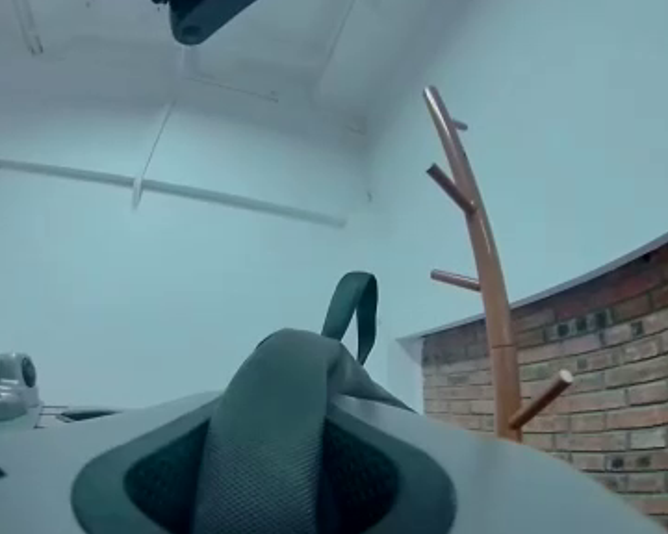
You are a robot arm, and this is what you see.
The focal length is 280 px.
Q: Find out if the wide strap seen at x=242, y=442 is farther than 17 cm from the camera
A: no
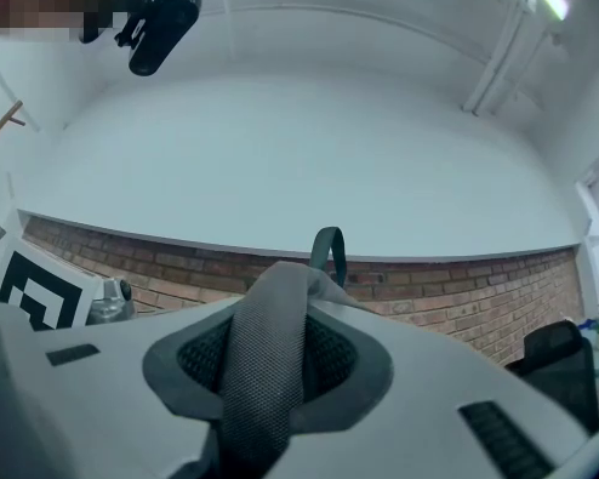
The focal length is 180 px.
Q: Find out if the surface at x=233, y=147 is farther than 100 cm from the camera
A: no
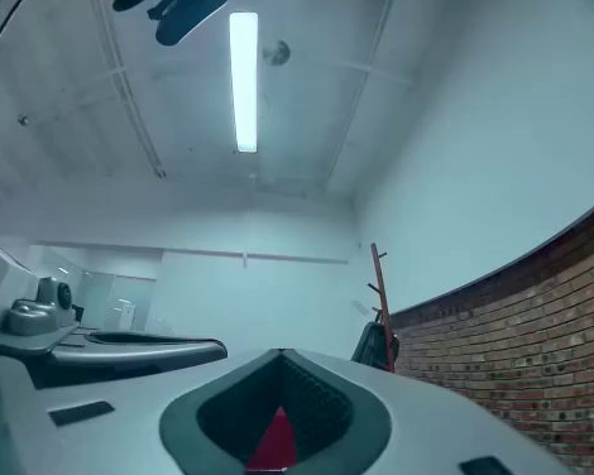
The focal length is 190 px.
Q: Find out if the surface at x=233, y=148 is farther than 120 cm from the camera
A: yes
